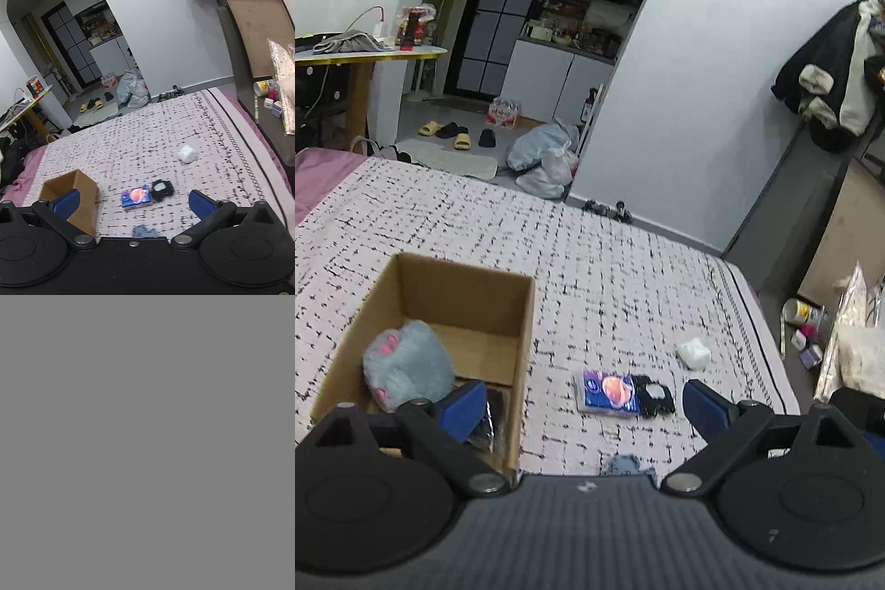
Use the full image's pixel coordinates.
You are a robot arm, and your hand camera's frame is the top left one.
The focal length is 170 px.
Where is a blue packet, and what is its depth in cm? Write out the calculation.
Location: (136, 196)
Endpoints: (121, 200), (150, 194)
Span in pixels = √((150 − 121)² + (200 − 194)²) = 30 px
Real span ≈ 7.3 cm
Distance = focal length × real span ÷ span in pixels = 170 × 7.3 ÷ 30 = 41.4 cm
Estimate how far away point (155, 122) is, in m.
0.624
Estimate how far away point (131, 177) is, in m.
0.478
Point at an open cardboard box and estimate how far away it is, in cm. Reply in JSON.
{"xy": [83, 181], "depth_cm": 40.5}
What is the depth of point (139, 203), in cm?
38.3
